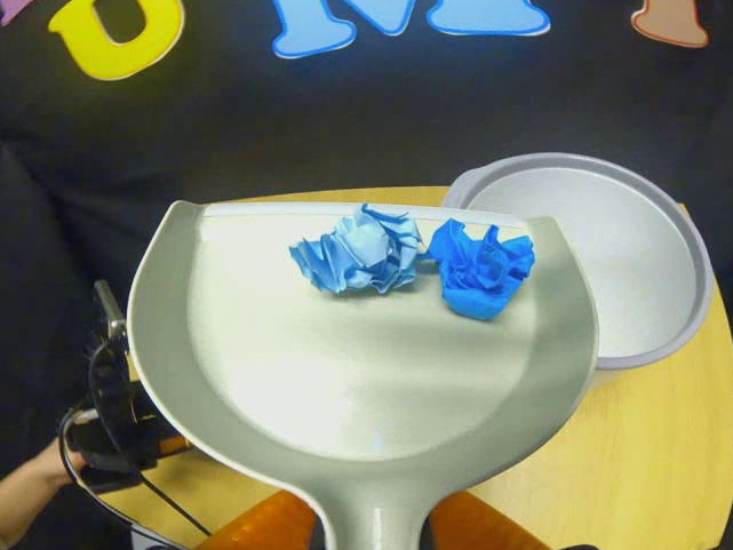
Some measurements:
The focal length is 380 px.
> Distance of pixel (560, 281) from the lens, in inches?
Pixel (560, 281) sits about 5.8 inches away.
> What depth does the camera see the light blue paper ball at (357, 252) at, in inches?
The depth is 6.0 inches.
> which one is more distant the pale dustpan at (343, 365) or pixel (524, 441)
The pale dustpan at (343, 365) lies farther out.
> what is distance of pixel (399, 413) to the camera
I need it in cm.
Approximately 13.1 centimeters.
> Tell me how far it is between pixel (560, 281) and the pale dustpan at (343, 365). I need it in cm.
It's about 10.1 centimeters.
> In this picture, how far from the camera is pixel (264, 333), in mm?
I'd say 146 millimeters.
